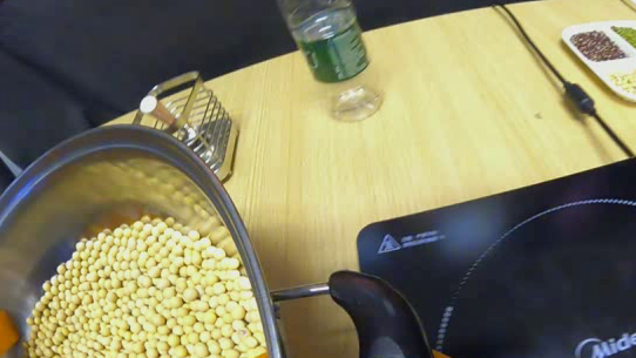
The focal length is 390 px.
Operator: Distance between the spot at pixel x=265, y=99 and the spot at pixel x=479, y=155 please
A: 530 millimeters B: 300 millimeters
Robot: B
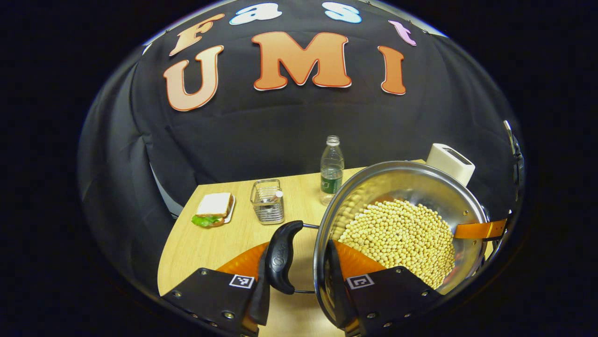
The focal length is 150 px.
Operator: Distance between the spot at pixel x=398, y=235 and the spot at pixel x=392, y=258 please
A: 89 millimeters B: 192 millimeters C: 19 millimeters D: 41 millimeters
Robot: D
